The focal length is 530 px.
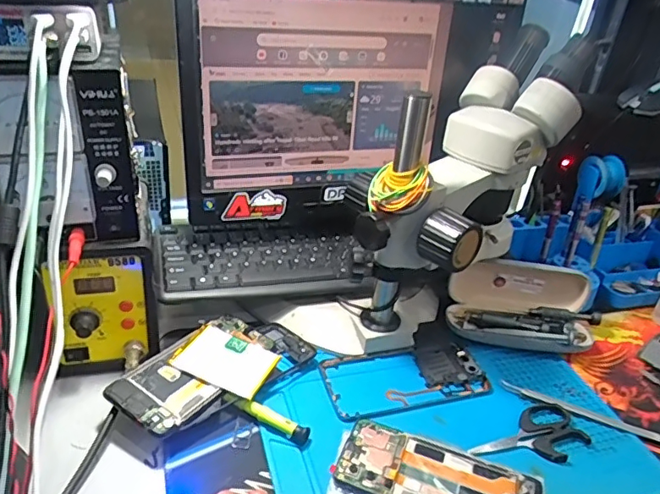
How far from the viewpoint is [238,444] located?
1.487 feet

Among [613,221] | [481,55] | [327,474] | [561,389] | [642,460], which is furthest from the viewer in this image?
[613,221]

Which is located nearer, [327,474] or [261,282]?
[327,474]

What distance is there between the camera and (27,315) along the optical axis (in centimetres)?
32.6

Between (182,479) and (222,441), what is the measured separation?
0.046 meters

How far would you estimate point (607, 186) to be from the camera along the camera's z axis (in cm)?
69.0

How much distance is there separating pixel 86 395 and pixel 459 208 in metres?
0.425

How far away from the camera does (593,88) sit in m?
0.763

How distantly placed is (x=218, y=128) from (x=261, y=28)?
0.106m

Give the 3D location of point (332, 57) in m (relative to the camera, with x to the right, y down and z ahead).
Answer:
(0.002, -0.193, 0.539)

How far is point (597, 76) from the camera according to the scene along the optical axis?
706 mm

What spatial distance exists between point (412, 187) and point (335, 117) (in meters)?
0.151

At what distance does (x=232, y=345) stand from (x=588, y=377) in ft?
1.236

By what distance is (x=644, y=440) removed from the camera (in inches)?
19.59

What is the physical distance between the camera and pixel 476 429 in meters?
0.486

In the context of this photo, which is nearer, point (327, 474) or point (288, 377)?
point (327, 474)

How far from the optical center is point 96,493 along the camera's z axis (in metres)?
0.408

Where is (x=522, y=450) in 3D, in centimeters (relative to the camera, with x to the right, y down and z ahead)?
(17.0, 18.0, 46.7)

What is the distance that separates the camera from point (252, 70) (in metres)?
0.524

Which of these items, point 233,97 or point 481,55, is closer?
point 233,97

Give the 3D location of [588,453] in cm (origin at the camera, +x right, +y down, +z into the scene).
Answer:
(23.4, 18.7, 47.8)

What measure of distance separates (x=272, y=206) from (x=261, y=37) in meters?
0.178

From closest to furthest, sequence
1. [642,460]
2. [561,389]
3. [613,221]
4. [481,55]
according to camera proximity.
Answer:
1. [642,460]
2. [561,389]
3. [481,55]
4. [613,221]
